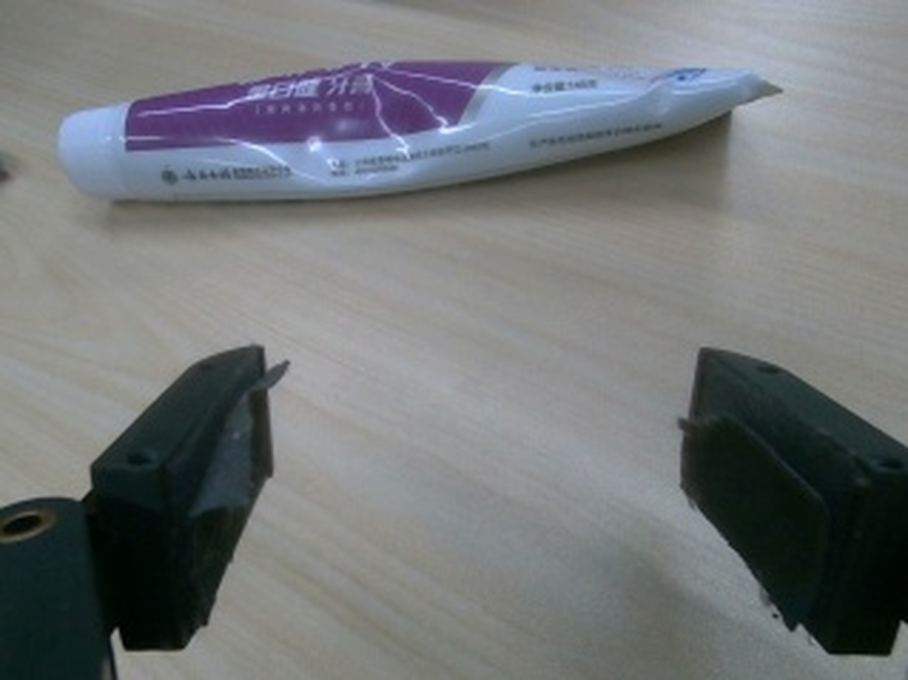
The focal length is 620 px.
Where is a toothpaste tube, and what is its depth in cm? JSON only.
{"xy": [377, 126], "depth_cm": 17.3}
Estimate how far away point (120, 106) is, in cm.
18.4
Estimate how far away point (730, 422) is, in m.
0.084
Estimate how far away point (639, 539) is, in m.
0.129
